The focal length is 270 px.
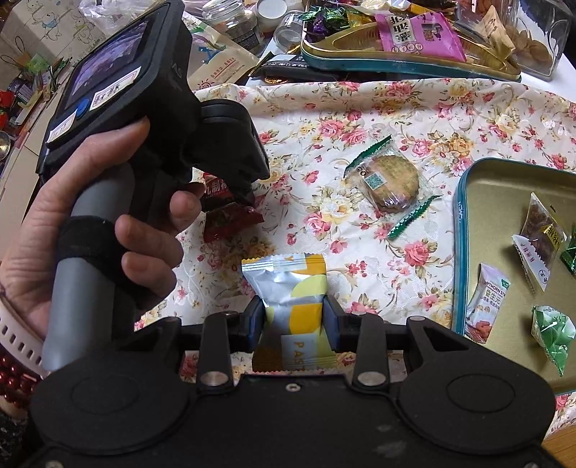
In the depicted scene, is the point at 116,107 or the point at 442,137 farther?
the point at 442,137

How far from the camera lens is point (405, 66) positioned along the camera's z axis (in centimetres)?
24.1

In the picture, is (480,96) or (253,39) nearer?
(480,96)

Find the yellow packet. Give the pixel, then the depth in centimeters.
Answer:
(288, 299), 13.1 centimeters

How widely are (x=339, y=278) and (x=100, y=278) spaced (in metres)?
0.18

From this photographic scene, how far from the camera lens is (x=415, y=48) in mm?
230

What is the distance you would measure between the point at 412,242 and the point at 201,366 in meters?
0.20

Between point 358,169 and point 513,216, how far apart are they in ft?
0.53

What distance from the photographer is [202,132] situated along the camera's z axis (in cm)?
13.1

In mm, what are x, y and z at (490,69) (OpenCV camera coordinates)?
(235, -200, 209)

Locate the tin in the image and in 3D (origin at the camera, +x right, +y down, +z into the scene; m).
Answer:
[464, 230], at (0.131, -0.004, 0.179)

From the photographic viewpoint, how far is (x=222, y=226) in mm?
267

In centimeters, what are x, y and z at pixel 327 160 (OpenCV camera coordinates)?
(3.3, -7.7, 26.5)

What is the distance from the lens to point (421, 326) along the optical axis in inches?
3.15

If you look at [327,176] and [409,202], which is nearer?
[409,202]

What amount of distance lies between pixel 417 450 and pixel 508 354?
208 millimetres

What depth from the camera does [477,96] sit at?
8.70 inches

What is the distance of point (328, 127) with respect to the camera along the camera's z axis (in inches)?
11.12

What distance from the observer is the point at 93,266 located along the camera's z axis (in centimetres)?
8.0
